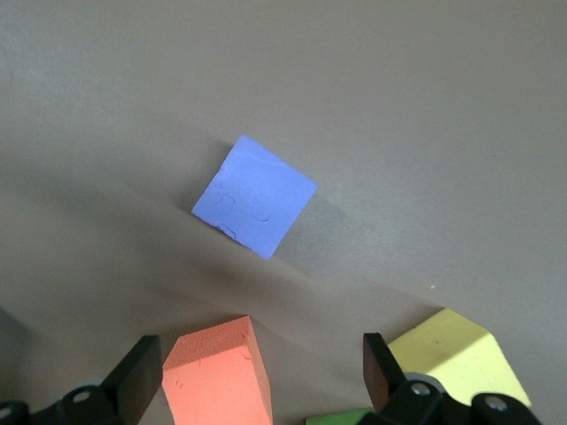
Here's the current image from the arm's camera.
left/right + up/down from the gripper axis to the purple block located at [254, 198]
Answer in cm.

0.8 cm left, 6.3 cm up

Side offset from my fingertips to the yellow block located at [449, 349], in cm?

12.7 cm right

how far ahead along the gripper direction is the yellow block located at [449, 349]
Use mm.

69 mm

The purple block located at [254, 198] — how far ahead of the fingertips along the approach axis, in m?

0.061 m

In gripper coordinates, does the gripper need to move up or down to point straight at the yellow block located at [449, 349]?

down

